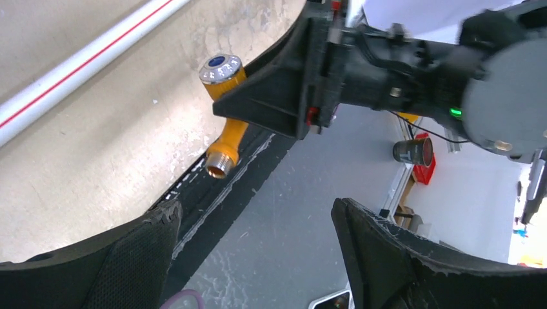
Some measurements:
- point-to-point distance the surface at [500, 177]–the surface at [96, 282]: 3.29 metres
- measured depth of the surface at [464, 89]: 0.14 metres
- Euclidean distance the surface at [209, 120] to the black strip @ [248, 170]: 0.10 metres
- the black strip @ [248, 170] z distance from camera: 0.46 metres
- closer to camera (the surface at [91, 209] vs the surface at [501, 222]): the surface at [91, 209]
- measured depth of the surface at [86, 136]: 0.30 metres
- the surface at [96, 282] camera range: 0.07 metres
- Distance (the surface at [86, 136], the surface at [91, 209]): 0.08 metres
